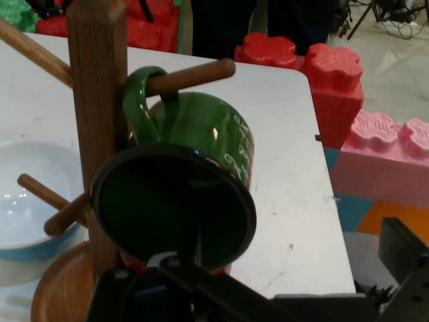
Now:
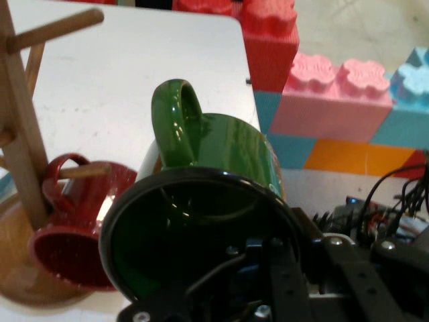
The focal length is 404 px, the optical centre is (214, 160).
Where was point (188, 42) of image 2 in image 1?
[254, 94]
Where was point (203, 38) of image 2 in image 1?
[269, 91]
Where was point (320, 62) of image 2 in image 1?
[381, 120]
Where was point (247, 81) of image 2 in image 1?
[317, 138]
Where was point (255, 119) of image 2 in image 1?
[327, 179]
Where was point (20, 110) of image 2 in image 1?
hidden
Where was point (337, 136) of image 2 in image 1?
[396, 198]
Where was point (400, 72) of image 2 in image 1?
out of view
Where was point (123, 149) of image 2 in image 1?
hidden
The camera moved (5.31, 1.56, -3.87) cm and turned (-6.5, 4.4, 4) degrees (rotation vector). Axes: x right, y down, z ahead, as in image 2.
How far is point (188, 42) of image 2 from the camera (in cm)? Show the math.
Same point in image 1: (254, 94)
Lens distortion: small
With the camera's turn undone = (254, 94) rotated by (6.5, -4.4, -4) degrees = (217, 45)
Disparity in x = 217 - 188 = 29 px
Pixels from centre = 217 - 214 = 3 px
Depth = (focal length * move right - pixels from centre * move ahead) / disparity = (404 * 5.31 - 3 * (-3.87)) / 29 = (2145.24 - (-11.61)) / 29 = 2156.85 / 29 = 74.4 cm
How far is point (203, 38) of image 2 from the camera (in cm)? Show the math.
Same point in image 1: (269, 91)
Lens distortion: small
With the camera's turn undone = (269, 91) rotated by (6.5, -4.4, -4) degrees = (232, 41)
Disparity in x = 232 - 203 = 29 px
Pixels from centre = 232 - 214 = 18 px
Depth = (focal length * move right - pixels from centre * move ahead) / disparity = (404 * 5.31 - 18 * (-3.87)) / 29 = (2145.24 - (-69.66)) / 29 = 2214.9 / 29 = 76.4 cm
